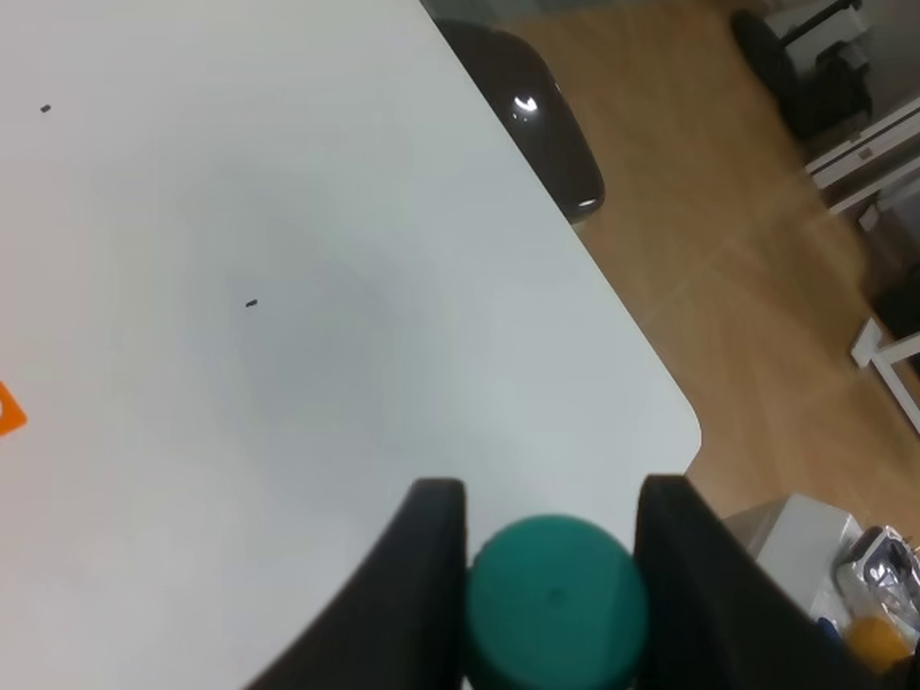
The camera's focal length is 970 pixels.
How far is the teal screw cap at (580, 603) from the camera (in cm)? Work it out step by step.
Physical size ≈ 1.7 cm
Endpoints: (465, 603), (645, 603)
Size in pixels = 645 - 465 = 180 px
Depth = focal length * physical size / size in pixels = 970 * 1.7 / 180 = 9.2 cm
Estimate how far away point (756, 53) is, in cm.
303.3
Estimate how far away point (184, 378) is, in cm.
31.2
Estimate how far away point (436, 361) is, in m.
0.39
